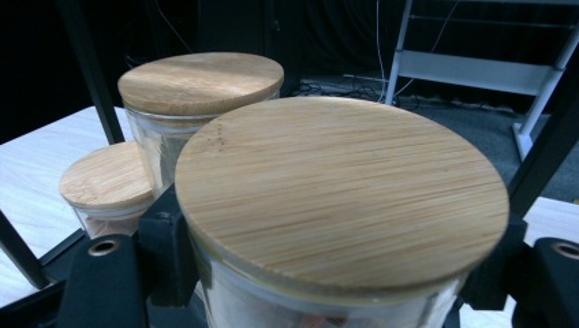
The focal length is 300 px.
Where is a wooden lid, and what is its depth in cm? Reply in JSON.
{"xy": [200, 84], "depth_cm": 11.3}
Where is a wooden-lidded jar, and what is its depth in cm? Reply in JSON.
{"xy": [179, 90], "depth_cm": 10.9}
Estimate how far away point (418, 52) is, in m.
1.637
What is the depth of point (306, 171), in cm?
7.7
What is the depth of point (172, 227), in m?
0.074
